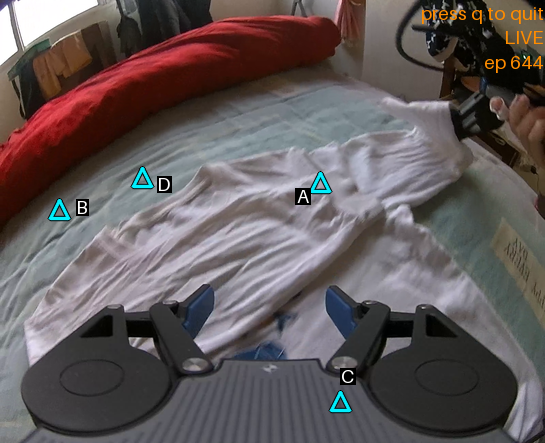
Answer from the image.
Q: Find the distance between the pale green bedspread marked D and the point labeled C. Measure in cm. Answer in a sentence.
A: The direct distance between the pale green bedspread marked D and the point labeled C works out to 36.4 cm.
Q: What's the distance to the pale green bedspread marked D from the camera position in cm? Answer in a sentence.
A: The pale green bedspread marked D appears at a camera distance of 32.8 cm.
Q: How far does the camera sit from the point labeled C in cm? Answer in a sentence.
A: The point labeled C is at a depth of 4.6 cm.
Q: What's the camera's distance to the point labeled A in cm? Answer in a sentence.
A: The range from the camera to the point labeled A is 26.4 cm.
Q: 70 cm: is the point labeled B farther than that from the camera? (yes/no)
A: No
